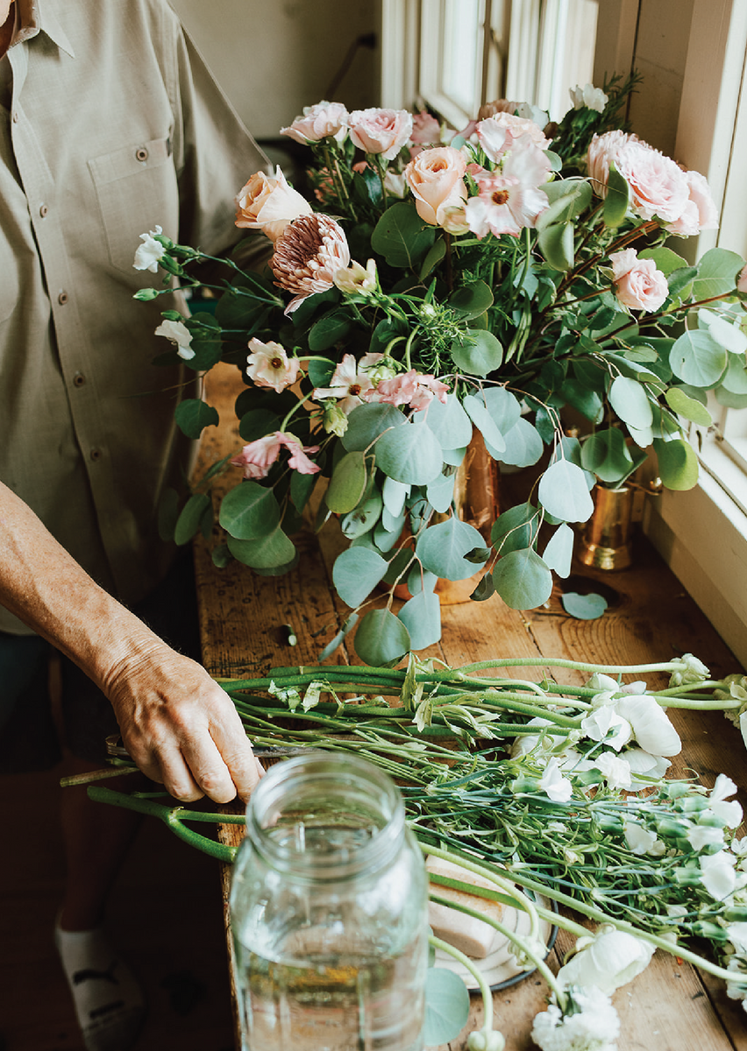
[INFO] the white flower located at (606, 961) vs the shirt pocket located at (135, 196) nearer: white flower
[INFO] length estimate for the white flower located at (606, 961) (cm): 6.6
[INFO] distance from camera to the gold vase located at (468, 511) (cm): 131.1
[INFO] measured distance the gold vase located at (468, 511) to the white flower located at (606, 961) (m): 0.503
